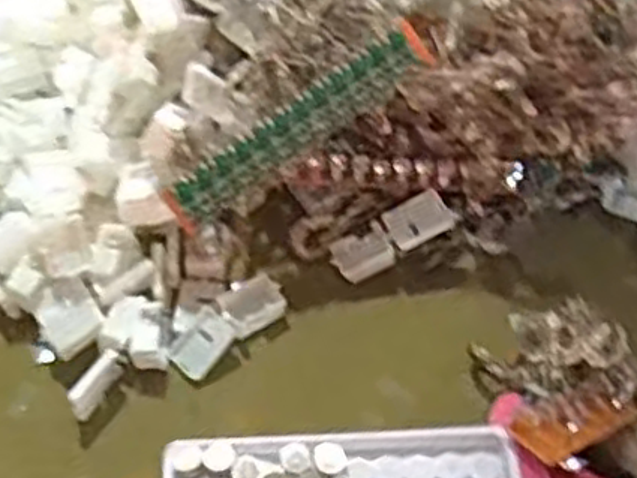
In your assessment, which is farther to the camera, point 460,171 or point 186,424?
point 460,171

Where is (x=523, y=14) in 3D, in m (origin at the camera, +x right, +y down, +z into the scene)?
(0.085, -0.093, 0.383)

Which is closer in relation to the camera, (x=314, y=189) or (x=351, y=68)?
(x=351, y=68)

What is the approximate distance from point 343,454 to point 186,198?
0.124 m

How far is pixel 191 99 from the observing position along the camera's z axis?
1.365ft

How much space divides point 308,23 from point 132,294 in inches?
5.55

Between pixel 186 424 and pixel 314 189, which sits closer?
pixel 186 424

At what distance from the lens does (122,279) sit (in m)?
0.401

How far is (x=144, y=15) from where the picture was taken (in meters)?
0.426

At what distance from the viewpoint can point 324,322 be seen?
16.23 inches

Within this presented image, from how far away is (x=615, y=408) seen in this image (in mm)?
369

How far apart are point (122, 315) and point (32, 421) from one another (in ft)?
0.187

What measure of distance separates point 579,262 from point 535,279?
26mm

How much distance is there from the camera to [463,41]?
1.365 ft

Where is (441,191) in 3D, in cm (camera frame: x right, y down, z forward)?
(5.7, -2.2, 43.3)

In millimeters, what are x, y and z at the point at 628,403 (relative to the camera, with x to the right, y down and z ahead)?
(122, 65, 372)

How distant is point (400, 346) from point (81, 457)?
0.142 m

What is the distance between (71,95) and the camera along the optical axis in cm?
42.9

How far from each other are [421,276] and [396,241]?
22mm

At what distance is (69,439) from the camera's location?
1.255ft

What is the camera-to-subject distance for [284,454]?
347 millimetres
